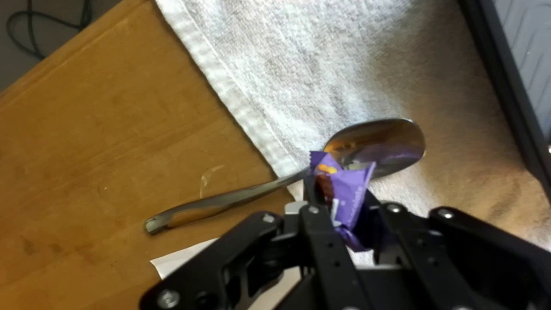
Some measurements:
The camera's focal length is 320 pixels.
Give me the range from the camera to the desk located at 108,129. Reply in plain English.
Answer:
The estimated depth of the desk located at 108,129 from the camera is 0.232 m.
What's the camera's distance to the spot at pixel 147,196? Reply in plain English.
Answer:
The spot at pixel 147,196 is at a depth of 0.244 m.
Estimate the true distance between the desk located at 108,129 and the packet located at 351,185. Reply in plain English.
Answer:
The real-world distance between the desk located at 108,129 and the packet located at 351,185 is approximately 0.183 m.
how far apart the spoon located at 366,147 and the spot at pixel 32,266
Reply in plain English.
Answer:
Between the spoon located at 366,147 and the spot at pixel 32,266, the distance is 0.306 m.
